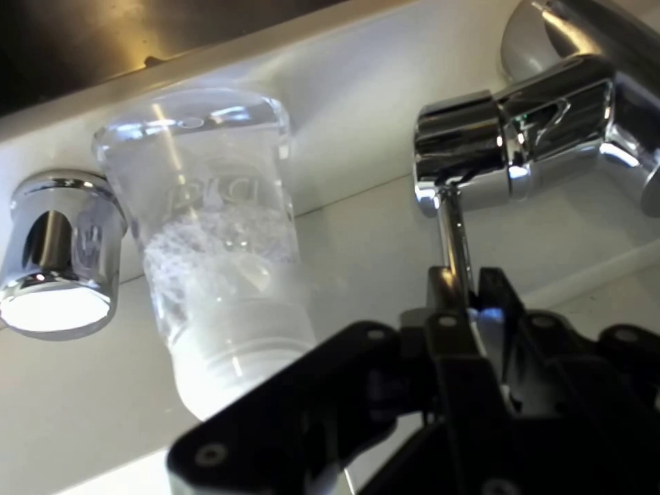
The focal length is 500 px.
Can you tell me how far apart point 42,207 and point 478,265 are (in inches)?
7.71

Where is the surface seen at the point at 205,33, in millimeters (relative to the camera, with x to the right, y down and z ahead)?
(-69, -121, 292)

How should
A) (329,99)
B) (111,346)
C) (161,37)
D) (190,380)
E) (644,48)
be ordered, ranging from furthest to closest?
(161,37), (111,346), (329,99), (644,48), (190,380)

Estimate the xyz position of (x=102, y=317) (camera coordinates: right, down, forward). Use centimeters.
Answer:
(-9.2, 2.9, 21.5)

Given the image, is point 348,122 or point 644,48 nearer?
point 644,48

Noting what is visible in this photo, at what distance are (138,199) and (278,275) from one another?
69 millimetres

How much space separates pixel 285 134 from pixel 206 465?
0.549 feet

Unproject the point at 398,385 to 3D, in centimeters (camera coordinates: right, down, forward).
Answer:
(1.7, 3.3, 12.1)

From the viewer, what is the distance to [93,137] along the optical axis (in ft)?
0.73

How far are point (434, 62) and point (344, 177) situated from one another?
0.249 ft

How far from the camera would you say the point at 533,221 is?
0.25 meters

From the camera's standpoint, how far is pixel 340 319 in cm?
24.5

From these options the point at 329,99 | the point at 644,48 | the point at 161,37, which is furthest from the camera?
the point at 161,37

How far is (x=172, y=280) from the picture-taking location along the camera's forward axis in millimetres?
169

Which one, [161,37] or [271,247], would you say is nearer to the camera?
[271,247]

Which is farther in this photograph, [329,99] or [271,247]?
[329,99]

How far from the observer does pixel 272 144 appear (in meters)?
0.22

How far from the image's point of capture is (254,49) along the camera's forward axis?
219mm

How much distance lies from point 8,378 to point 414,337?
0.23m

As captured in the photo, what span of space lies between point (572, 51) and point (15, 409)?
306mm

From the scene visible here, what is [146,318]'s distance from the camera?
10.54 inches

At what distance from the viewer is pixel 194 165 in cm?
20.7

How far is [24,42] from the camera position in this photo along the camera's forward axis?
302mm
